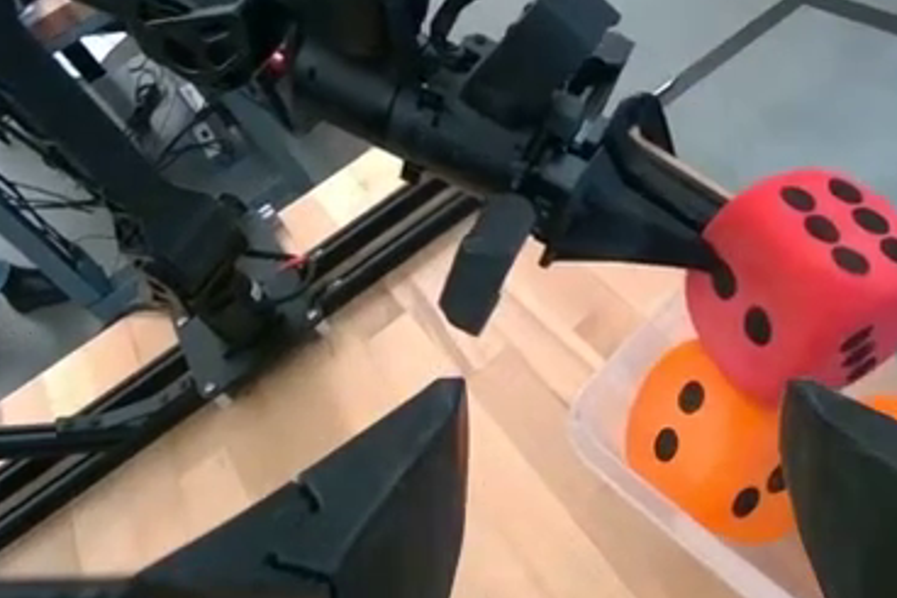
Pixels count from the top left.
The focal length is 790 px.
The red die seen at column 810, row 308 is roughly 10.4 centimeters across.
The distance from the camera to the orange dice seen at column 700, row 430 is 37.6 centimeters.
